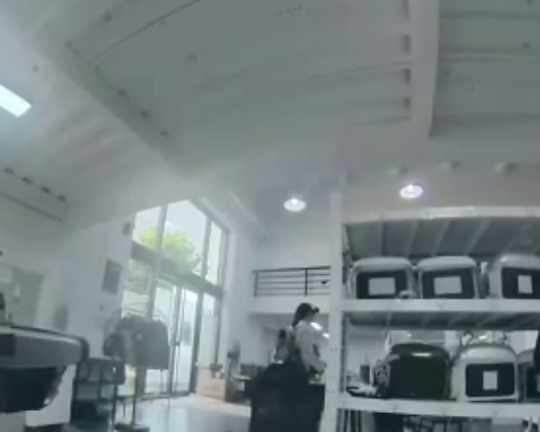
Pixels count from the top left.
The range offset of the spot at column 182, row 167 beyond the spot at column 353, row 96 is 0.55 m.
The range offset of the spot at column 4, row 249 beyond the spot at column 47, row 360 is 2.20 m.
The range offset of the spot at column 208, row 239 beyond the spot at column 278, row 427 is 4.97 m.
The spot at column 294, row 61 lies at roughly 1.95 m from the camera.
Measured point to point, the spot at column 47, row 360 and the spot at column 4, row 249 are 3.30 m apart.
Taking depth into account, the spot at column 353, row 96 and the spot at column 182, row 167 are 1.51 m apart.
